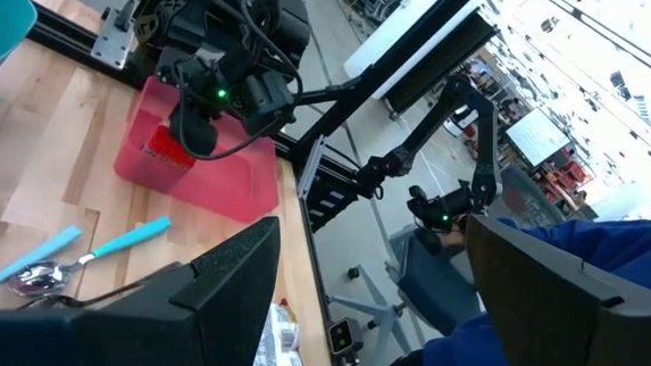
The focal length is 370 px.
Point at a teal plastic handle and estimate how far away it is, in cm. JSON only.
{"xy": [150, 230], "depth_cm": 48.7}
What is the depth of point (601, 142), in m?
4.053
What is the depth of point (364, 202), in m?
2.999
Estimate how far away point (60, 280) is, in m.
0.384
